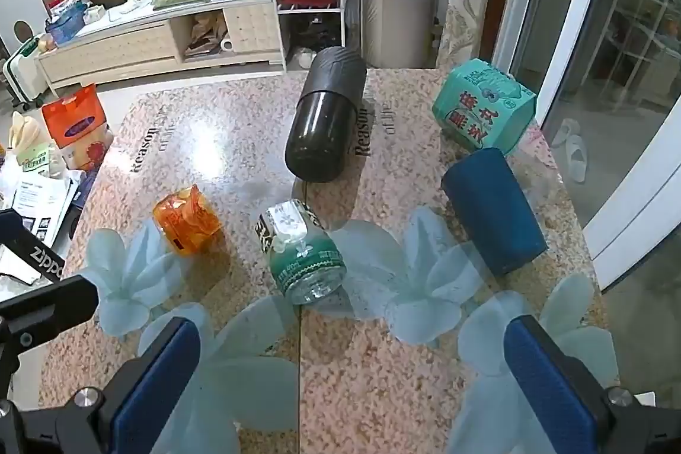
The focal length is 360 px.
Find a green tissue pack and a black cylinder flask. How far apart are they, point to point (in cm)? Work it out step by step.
Green tissue pack: at (485, 106), depth ≈ 36.7 cm
Black cylinder flask: at (326, 121), depth ≈ 38.5 cm
Difference across the image ≈ 17.4 cm
Depth difference = 38.5 - 36.7 = 1.8 cm
Distance = sqrt(difference across the image^2 + depth difference^2) = sqrt(17.4^2 + 1.8^2) = 17.5 cm
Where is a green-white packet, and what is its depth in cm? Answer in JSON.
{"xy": [301, 251], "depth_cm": 30.1}
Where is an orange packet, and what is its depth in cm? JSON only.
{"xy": [186, 220], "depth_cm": 32.8}
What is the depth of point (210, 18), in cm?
170.1
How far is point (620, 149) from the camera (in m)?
1.450
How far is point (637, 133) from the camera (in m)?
1.520
